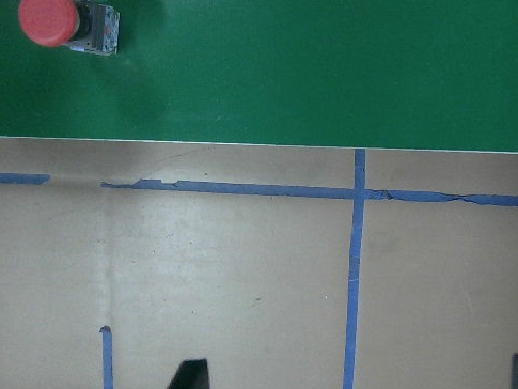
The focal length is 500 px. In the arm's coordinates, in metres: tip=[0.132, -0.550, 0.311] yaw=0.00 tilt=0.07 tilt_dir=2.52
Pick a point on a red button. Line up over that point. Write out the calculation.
Red button: pixel (48, 14)
Where the gripper would land: (352, 224)
Error right in the picture: about -0.200 m
Error up in the picture: about 0.167 m
Picture right, in the arm's axes = (cos(yaw), sin(yaw)) = (cos(0.00), sin(0.00)) = (1.000, 0.000)
Picture up, in the arm's axes = (-sin(yaw), cos(yaw)) = (0.000, 1.000)
Move = error right * picture right + error up * picture up = -0.200 * (1.000, 0.000) + 0.167 * (0.000, 1.000) = (-0.200, 0.167) m
New position = tip + move = (0.132, -0.550) + (-0.200, 0.167) = (-0.068, -0.383) m
Distance to move = sqrt((-0.200)^2 + 0.167^2) = 0.261 m
Lined up to begin with (within 0.02 m)? 0.261 >= 0.02, so no
